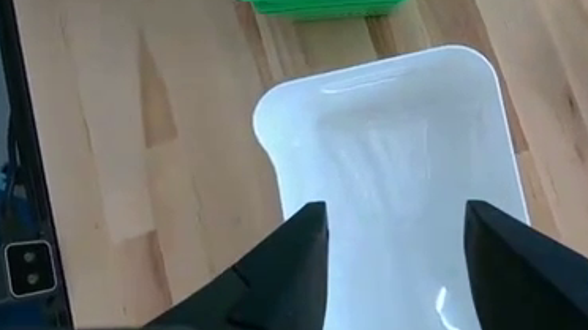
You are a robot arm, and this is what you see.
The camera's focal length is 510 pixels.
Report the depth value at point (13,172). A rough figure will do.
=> 0.48 meters
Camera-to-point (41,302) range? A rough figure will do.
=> 0.46 meters
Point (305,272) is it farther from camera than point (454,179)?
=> nope
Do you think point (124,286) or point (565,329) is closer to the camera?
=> point (565,329)
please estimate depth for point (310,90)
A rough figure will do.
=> 0.31 meters
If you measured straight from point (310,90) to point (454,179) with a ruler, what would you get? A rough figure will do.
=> 0.14 meters
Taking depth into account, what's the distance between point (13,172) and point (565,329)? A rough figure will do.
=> 0.51 meters
